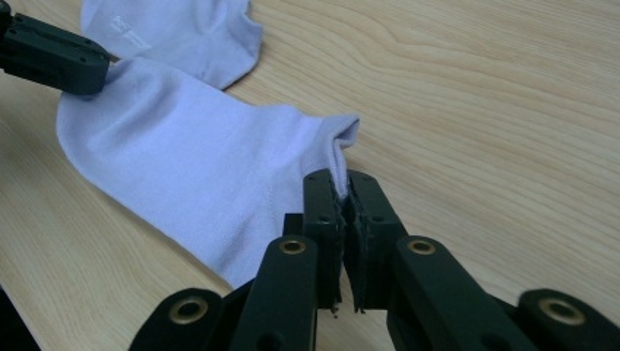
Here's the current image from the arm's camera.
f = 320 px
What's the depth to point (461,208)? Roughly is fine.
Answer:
about 15 centimeters
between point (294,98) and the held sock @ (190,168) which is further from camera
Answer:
point (294,98)
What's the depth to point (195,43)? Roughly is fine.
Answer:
about 22 centimeters
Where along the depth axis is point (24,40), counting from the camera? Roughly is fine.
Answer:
about 14 centimeters
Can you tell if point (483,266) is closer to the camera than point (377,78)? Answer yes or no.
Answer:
yes
